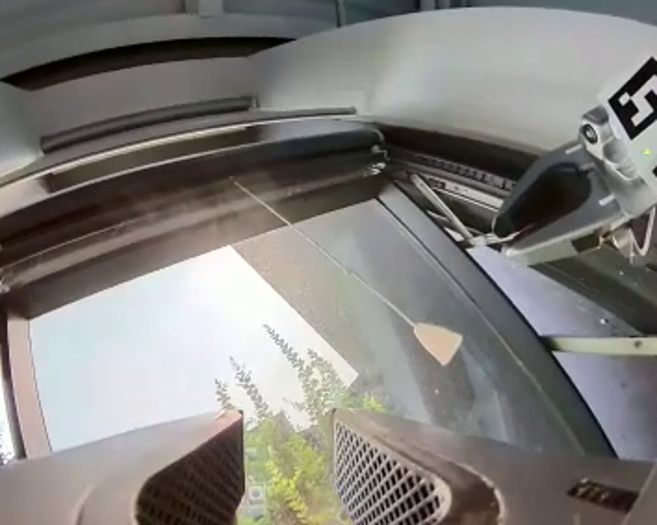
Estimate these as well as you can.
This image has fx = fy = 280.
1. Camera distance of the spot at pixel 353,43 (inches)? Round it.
22 in
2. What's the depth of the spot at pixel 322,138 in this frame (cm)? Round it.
47 cm
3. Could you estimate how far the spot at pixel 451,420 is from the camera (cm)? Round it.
34 cm
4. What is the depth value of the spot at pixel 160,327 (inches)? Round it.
12 in
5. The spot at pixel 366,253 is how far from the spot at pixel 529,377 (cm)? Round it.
36 cm
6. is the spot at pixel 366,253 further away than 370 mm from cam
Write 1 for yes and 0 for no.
1
